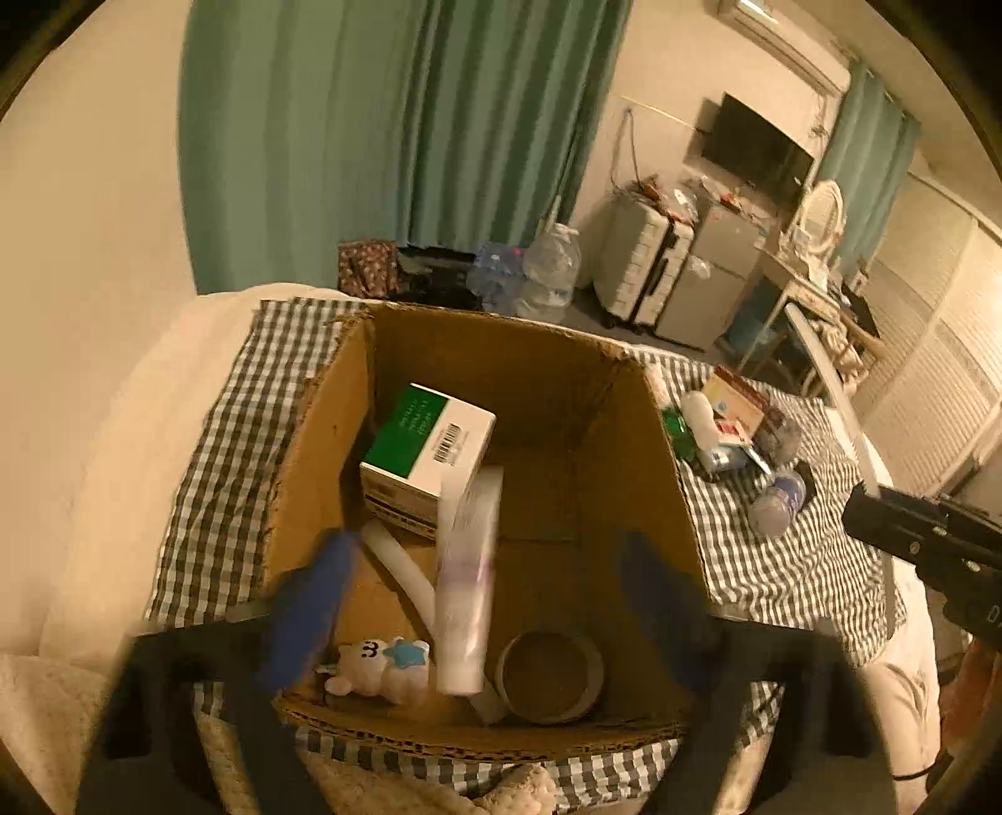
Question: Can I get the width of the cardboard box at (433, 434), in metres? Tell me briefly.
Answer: About 0.076m across.

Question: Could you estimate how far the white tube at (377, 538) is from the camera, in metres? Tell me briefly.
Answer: 0.296m, roughly.

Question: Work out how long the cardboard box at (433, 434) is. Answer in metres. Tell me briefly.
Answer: Somewhere around 0.111m.

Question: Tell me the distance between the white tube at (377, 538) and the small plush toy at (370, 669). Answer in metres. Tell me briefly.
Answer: 0.114m

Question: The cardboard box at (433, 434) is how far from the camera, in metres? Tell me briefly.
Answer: 0.286m from the camera.

